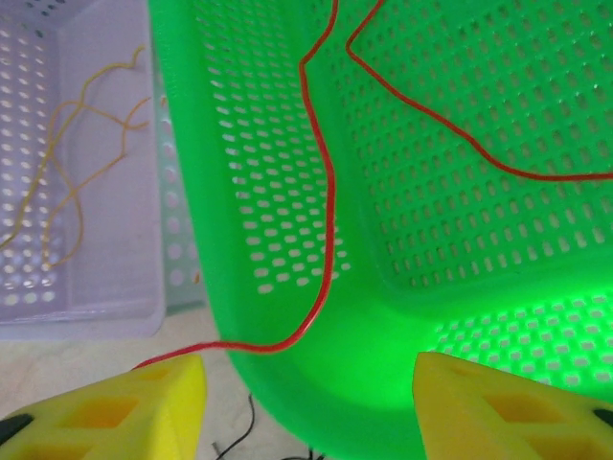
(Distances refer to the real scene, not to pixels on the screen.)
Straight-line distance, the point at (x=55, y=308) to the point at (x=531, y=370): 40.6 cm.
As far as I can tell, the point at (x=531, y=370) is 12.4 cm from the camera.
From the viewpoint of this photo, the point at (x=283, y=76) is 22.1 cm away.
